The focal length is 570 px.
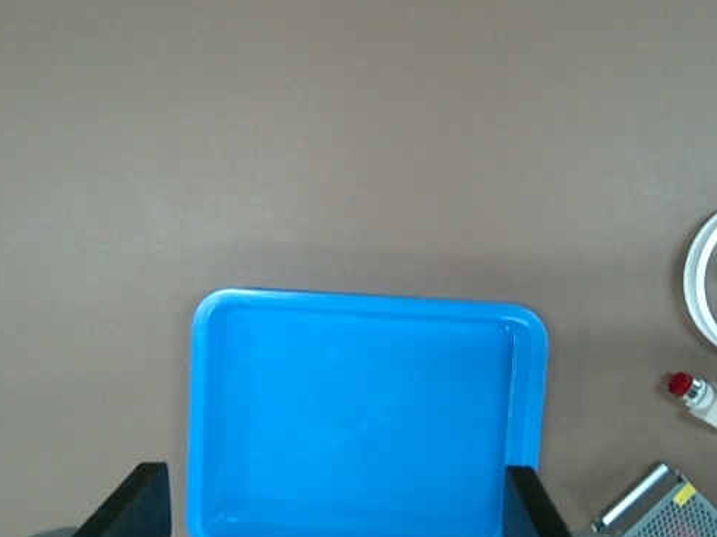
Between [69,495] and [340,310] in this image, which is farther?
[69,495]

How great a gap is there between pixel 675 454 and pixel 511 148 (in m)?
0.35

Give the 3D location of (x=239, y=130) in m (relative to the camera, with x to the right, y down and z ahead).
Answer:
(-0.116, -0.134, 0.558)

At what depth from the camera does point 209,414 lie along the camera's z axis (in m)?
0.55

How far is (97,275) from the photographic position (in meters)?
0.57

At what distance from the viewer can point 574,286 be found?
552mm

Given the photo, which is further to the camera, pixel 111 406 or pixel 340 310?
pixel 111 406

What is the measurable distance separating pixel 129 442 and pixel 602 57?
0.60 m

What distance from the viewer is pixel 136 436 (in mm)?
571

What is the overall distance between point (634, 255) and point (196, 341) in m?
0.43

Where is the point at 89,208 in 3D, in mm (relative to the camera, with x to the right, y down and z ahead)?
(-265, -59, 565)

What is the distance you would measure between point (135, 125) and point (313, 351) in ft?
0.93

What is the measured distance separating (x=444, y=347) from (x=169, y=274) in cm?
28.1

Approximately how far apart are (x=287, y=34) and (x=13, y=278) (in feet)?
1.19

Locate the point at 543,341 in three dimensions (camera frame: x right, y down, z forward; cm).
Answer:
(17.3, 6.9, 52.5)

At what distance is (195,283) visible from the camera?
1.851 feet

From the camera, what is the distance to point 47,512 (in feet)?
1.89

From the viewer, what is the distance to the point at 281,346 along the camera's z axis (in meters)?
0.56

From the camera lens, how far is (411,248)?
21.89 inches

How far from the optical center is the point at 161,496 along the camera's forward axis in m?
0.15
